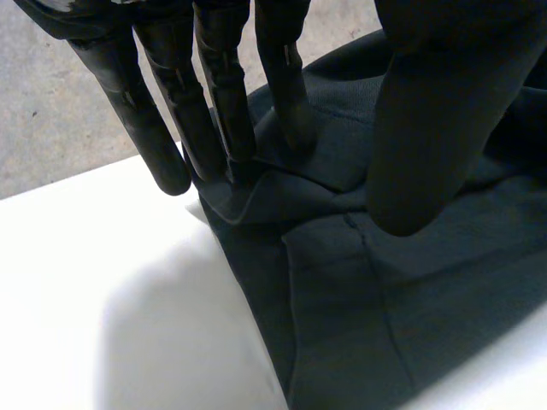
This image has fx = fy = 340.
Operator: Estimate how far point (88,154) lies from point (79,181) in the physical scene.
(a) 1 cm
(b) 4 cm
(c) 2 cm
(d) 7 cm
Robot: (d) 7 cm
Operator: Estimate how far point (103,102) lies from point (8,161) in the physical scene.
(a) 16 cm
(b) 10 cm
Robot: (a) 16 cm
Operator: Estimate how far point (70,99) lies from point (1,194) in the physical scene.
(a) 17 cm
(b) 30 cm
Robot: (a) 17 cm
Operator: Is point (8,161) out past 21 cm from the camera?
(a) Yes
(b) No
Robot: (a) Yes
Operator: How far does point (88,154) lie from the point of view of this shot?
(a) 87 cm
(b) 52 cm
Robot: (b) 52 cm
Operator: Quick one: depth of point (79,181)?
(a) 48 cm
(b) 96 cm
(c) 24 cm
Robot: (a) 48 cm
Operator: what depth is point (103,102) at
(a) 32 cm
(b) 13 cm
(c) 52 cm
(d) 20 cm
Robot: (c) 52 cm
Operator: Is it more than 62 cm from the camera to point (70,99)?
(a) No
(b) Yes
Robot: (a) No
